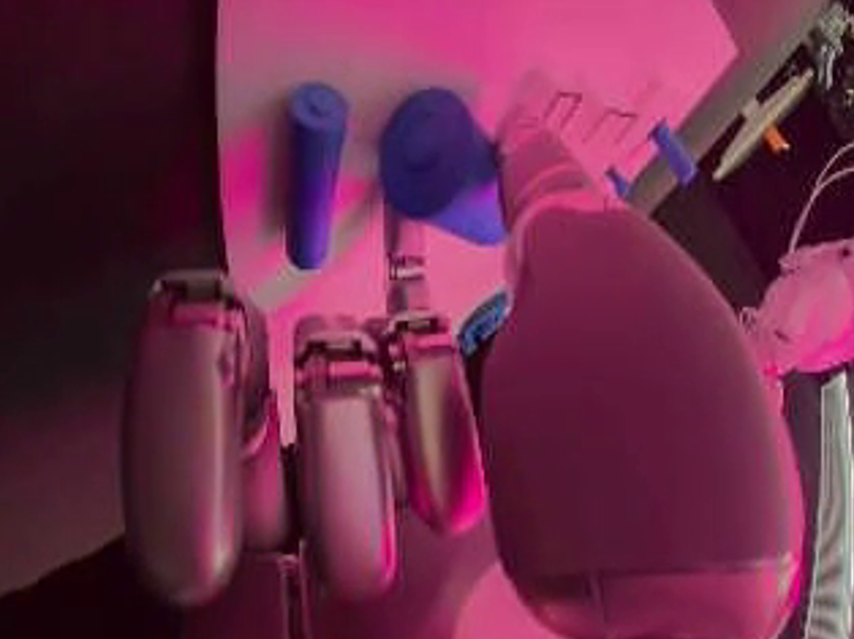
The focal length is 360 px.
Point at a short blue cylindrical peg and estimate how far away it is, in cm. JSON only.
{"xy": [314, 172], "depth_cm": 8.3}
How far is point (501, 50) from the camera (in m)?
0.115
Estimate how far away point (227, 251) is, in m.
0.100
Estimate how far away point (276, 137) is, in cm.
8.6
